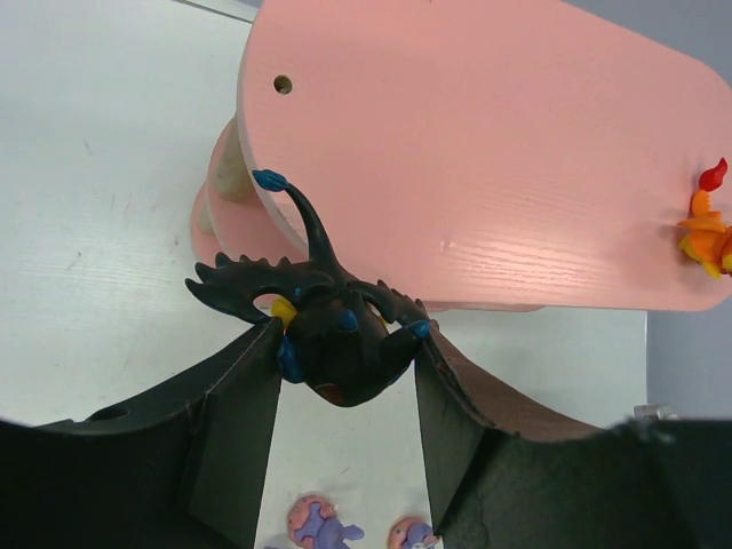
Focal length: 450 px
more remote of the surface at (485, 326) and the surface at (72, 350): the surface at (485, 326)
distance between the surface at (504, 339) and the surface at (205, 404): 66.4cm
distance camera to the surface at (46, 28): 46.9cm
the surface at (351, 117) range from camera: 20.5cm
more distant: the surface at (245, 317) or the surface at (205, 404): the surface at (245, 317)
